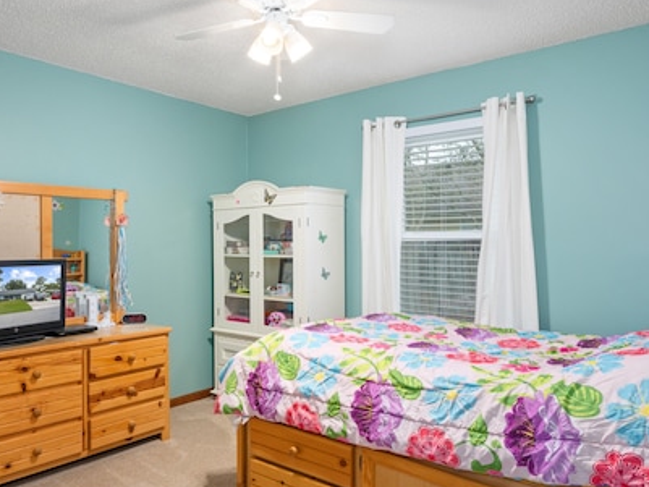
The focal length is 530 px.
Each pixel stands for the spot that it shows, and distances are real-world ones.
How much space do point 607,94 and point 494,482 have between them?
2.43 m

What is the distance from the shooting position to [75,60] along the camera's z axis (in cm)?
342

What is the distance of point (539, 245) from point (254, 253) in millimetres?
2093

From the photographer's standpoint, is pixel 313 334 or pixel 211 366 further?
pixel 211 366

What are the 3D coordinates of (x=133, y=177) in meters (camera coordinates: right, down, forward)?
(-1.49, -0.51, 4.00)

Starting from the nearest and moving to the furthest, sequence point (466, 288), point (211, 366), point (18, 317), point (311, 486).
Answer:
point (311, 486) < point (18, 317) < point (466, 288) < point (211, 366)

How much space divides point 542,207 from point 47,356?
3140mm

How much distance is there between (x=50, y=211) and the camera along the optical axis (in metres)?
3.34

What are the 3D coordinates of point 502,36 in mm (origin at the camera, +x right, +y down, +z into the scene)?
(1032, -1218, 3321)

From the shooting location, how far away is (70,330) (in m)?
3.18

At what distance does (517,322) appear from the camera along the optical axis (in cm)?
350

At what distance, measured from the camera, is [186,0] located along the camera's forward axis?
8.64ft

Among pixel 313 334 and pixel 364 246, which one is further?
pixel 364 246

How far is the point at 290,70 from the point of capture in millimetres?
3792

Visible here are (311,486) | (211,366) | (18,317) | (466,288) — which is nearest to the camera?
(311,486)

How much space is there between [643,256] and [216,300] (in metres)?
3.10

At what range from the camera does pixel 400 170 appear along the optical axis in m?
4.07

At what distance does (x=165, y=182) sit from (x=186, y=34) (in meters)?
1.92

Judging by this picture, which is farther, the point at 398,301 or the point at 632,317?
the point at 398,301

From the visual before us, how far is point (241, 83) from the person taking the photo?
401 centimetres

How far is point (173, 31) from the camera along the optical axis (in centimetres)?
301

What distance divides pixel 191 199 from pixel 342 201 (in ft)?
4.22

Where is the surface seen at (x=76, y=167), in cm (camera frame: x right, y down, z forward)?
(-176, -54, 361)
